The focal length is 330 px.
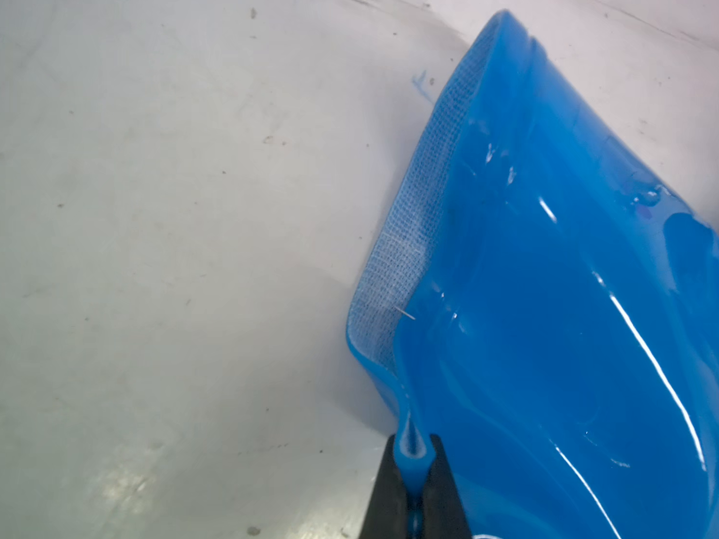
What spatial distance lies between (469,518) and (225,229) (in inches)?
5.24

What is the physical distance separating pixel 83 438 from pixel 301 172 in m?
0.096

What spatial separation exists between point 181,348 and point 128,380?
1.5 cm

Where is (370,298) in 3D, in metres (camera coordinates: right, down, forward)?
(0.005, 0.010, 0.125)

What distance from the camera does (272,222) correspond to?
118 millimetres

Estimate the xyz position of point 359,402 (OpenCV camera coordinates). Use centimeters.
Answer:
(0.1, 4.6, 12.1)

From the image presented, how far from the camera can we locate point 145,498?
0.104 metres

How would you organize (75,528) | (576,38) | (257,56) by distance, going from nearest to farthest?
1. (75,528)
2. (257,56)
3. (576,38)

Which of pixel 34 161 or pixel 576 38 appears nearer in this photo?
pixel 34 161

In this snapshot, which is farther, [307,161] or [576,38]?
[576,38]

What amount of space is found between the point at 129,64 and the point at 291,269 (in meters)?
0.077

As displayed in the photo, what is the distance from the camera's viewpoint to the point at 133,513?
103 millimetres

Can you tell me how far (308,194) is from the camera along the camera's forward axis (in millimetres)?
122

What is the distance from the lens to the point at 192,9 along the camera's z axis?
11.6cm

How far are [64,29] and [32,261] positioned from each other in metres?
0.064

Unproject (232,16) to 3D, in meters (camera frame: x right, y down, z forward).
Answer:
(-0.043, -0.083, 0.119)

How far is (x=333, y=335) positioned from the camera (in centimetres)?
12.1

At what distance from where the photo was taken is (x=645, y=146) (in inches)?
6.79

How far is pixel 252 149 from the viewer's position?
0.388 ft

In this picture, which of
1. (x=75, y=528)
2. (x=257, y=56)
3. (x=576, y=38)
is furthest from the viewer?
(x=576, y=38)

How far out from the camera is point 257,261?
0.382ft

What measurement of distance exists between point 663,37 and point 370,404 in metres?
0.283
